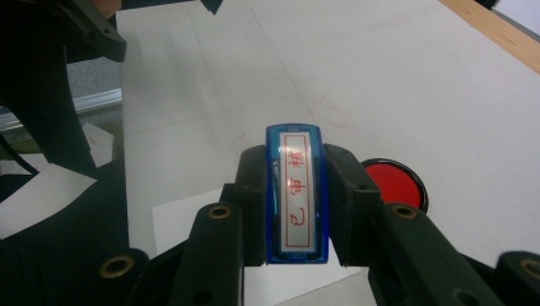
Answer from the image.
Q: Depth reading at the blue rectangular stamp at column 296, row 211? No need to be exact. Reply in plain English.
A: The distance between the lens and the blue rectangular stamp at column 296, row 211 is 3in.
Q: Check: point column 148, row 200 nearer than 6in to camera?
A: No
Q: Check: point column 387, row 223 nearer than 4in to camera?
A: Yes
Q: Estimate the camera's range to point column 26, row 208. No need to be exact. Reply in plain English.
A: The camera sees point column 26, row 208 at a depth of 10in.
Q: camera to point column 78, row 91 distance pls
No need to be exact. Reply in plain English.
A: From the viewpoint of this photo, point column 78, row 91 is 50in away.
